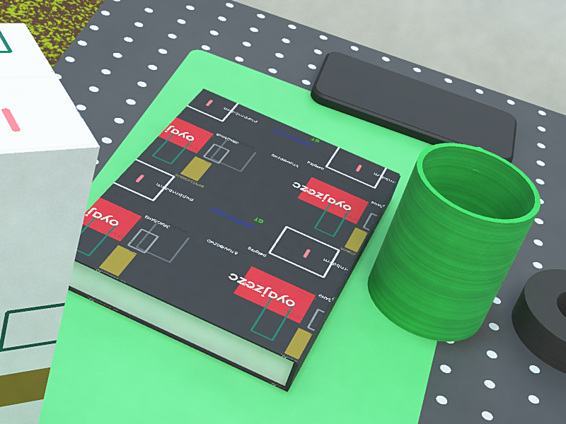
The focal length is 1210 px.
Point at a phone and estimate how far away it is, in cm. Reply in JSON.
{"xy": [412, 106], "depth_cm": 82.9}
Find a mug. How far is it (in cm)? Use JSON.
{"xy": [451, 244], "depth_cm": 61.2}
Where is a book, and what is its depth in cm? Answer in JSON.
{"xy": [233, 236], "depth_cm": 63.9}
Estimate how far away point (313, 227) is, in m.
0.665
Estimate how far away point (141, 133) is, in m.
0.728
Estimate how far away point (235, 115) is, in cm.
73.5
